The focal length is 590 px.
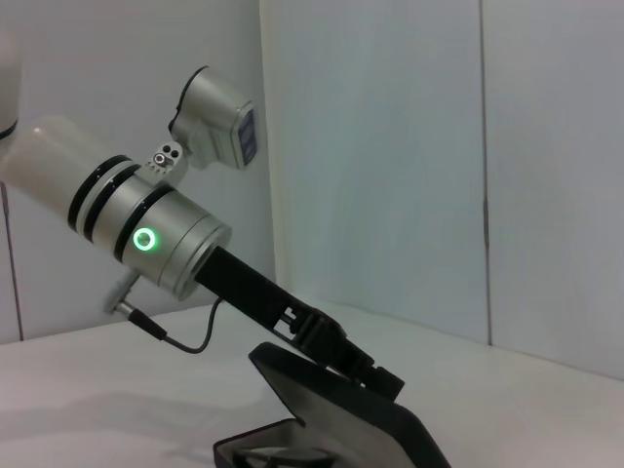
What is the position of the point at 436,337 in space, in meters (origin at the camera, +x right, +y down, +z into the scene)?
(0.133, 0.114, 0.667)

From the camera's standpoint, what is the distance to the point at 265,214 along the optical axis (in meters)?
0.921

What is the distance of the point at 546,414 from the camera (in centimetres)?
46.6

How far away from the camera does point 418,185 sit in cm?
68.0

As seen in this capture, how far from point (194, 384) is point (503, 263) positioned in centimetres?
33.0

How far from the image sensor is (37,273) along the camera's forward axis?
29.34 inches

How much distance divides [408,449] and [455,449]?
153 mm

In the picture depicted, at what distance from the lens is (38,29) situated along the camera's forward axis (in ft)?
2.263

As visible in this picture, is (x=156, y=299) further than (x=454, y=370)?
Yes

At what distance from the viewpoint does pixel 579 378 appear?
1.757ft

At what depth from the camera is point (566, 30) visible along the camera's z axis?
1.691 feet

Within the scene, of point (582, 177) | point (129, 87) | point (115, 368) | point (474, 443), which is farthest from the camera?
point (129, 87)

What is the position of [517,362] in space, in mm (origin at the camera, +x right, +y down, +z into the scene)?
(195, 123, 582)

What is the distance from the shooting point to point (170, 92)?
0.794 m

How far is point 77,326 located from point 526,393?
56.9 centimetres

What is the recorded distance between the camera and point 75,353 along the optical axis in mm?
691

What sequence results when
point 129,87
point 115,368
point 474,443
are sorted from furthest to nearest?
point 129,87
point 115,368
point 474,443

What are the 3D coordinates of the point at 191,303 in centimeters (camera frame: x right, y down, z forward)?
(-18.8, 10.0, 87.7)

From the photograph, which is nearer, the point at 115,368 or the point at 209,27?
the point at 115,368

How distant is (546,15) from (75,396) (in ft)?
1.821

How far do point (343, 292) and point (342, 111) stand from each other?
247 mm

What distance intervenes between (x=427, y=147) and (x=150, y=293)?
43.9 centimetres

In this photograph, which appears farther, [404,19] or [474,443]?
[404,19]
